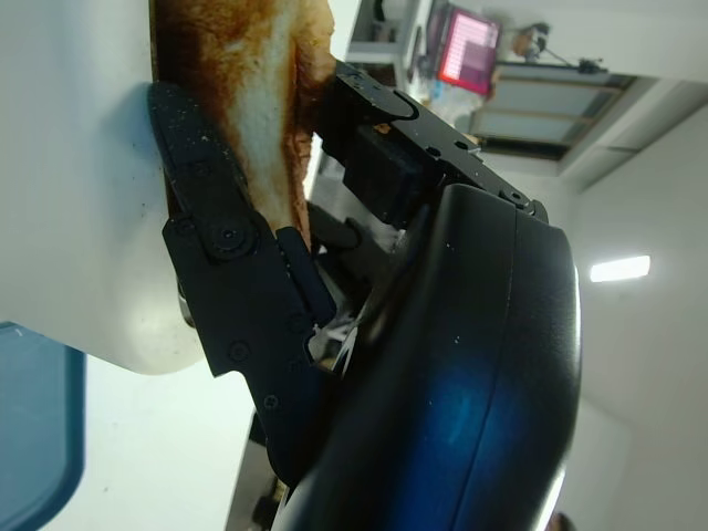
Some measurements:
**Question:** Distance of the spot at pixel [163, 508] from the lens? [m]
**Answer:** 0.380 m

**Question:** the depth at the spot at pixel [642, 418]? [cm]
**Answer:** 241.4 cm

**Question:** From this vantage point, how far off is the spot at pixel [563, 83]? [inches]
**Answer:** 118.8 in

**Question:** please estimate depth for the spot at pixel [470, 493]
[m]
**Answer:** 0.050 m

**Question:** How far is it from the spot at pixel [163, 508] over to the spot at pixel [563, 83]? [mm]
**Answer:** 3948 mm

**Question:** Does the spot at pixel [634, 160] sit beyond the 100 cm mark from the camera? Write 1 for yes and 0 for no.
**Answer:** 1

